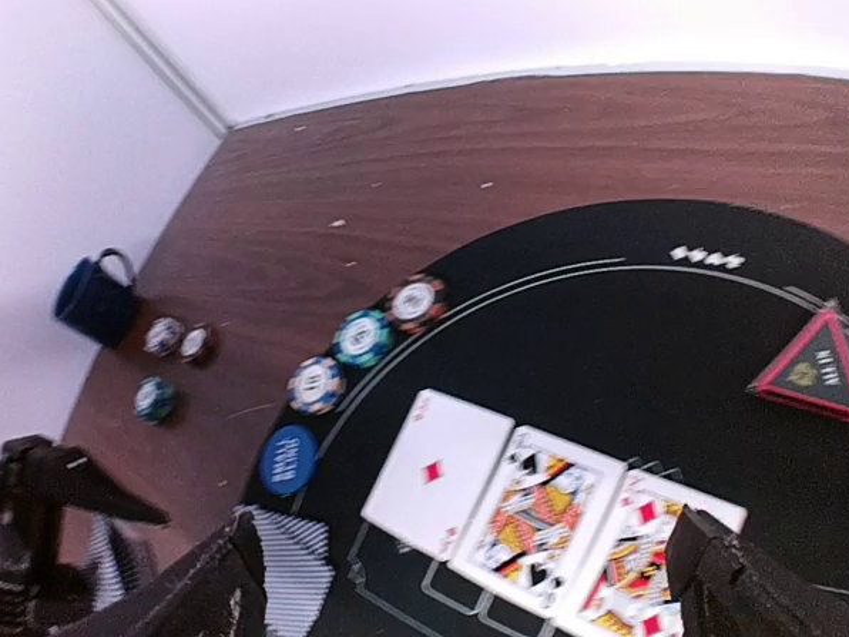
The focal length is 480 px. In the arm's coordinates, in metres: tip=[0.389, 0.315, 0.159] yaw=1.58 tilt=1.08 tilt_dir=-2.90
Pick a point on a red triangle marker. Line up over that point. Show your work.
Red triangle marker: pixel (815, 376)
Spot straight below the gripper: (589, 565)
Offset right in the picture ~ 0.127 m
Offset up in the picture ~ 0.067 m
Picture right, in the arm's axes = (cos(yaw), sin(yaw)) = (cos(1.58), sin(1.58)) = (-0.009, 1.000)
Picture up, in the arm's axes = (-sin(yaw), cos(yaw)) = (-1.000, -0.009)
Move = offset right * picture right + offset up * picture up = 0.127 * (-0.009, 1.000) + 0.067 * (-1.000, -0.009) = (-0.068, 0.126) m
New position = tip + move = (0.389, 0.315) + (-0.068, 0.126) = (0.321, 0.441) m
Distance to move = sqrt((-0.068)**2 + 0.126**2) = 0.143 m
Lined up before the move (within 0.02 m)? 0.143 >= 0.02, so no
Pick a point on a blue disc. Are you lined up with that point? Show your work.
Blue disc: pixel (289, 455)
Spot straight below the gripper: (589, 565)
Offset right in the picture ~ -0.187 m
Offset up in the picture ~ 0.075 m
Picture right, in the arm's axes = (cos(yaw), sin(yaw)) = (cos(1.58), sin(1.58)) = (-0.009, 1.000)
Picture up, in the arm's axes = (-sin(yaw), cos(yaw)) = (-1.000, -0.009)
Move = offset right * picture right + offset up * picture up = -0.187 * (-0.009, 1.000) + 0.075 * (-1.000, -0.009) = (-0.073, -0.188) m
New position = tip + move = (0.389, 0.315) + (-0.073, -0.188) = (0.316, 0.127) m
Distance to move = sqrt((-0.073)**2 + (-0.188)**2) = 0.202 m
Lined up (within 0.02 m)? 0.202 >= 0.02, so no
